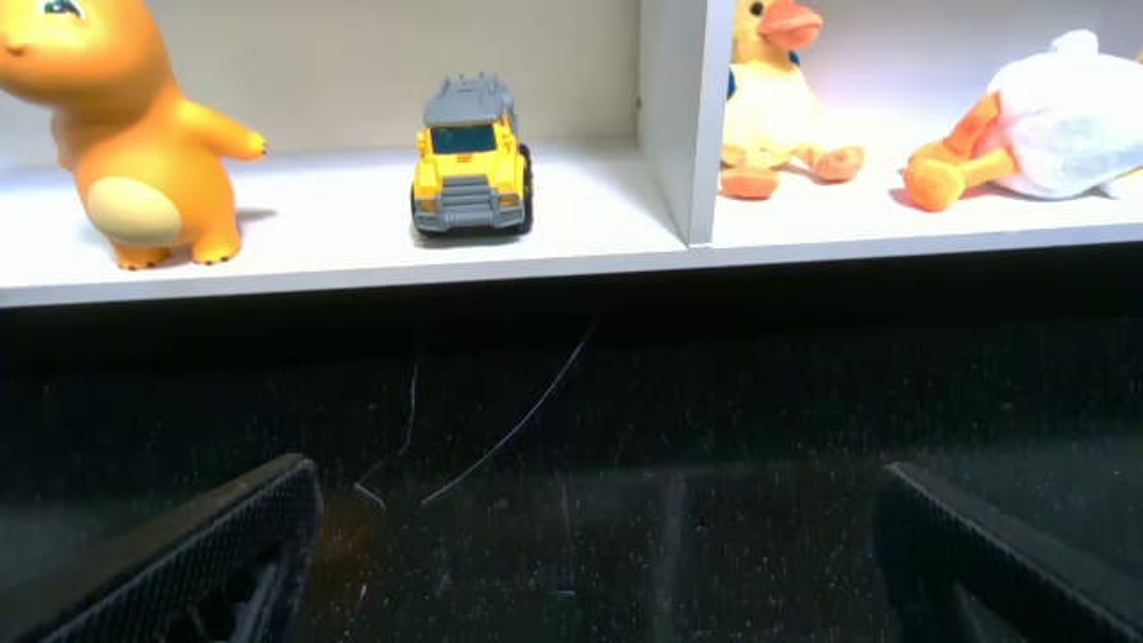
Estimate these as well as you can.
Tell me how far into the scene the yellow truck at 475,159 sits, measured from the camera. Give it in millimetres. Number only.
288

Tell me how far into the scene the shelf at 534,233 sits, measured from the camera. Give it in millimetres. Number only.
321

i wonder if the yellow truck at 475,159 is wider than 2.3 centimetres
yes

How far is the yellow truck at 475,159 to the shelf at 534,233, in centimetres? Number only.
5.3

